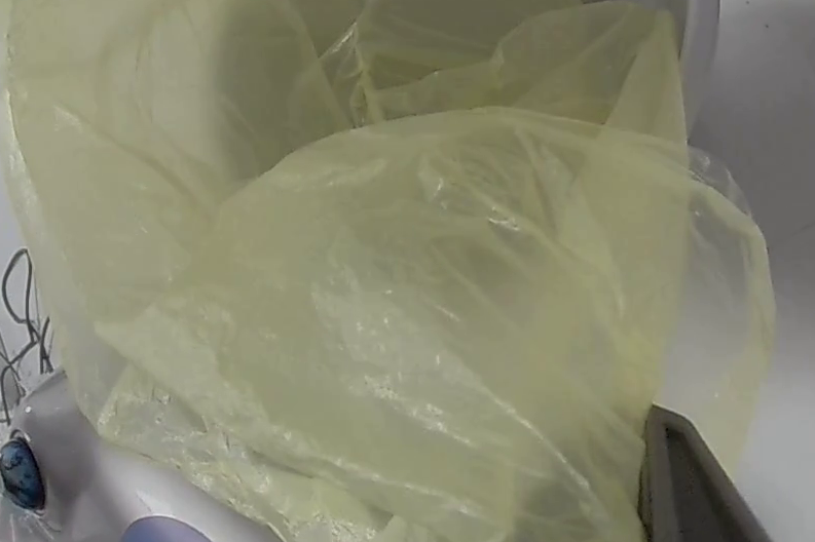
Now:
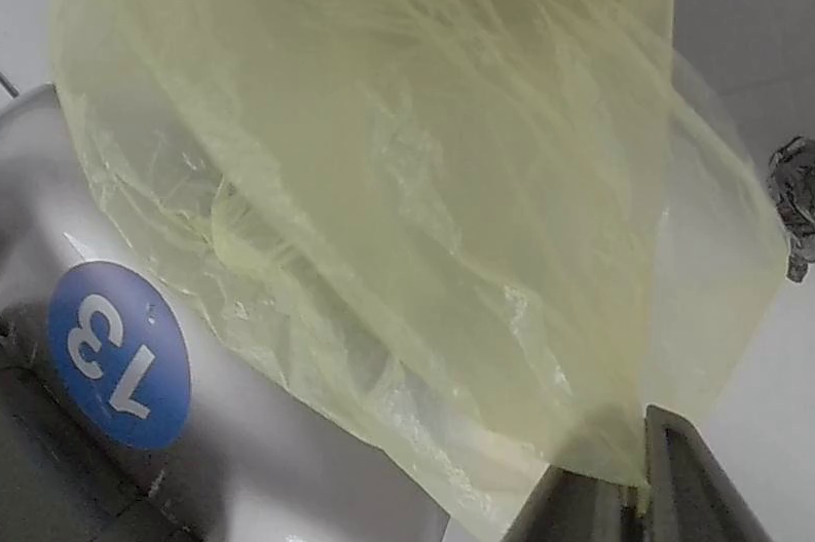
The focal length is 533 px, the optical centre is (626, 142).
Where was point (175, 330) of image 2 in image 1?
out of view
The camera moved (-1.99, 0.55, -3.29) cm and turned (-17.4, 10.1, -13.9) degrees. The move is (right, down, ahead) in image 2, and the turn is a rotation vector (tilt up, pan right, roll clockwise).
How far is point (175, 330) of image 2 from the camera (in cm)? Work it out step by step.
In image 1: out of view, so can't triangulate
Estimated depth ≈ 19.6 cm
